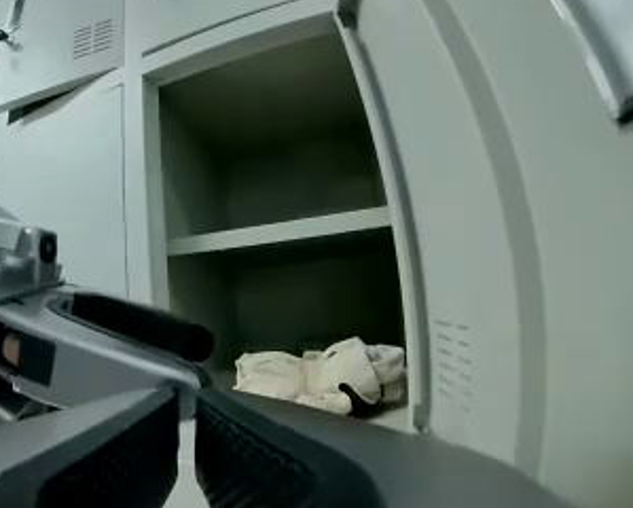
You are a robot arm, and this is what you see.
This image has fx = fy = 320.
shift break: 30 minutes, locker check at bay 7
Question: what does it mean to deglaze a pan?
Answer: adding liquid to loosen the browned bits

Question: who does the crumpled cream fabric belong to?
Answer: i can't tell who owns it from the photo.

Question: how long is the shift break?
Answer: 30 minutes

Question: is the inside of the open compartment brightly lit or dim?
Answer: pretty dim

Question: Does the cloth at (320, 373) sit beyond the 28 in mark from the camera? Return a boolean.
Answer: False

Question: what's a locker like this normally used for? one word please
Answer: storage

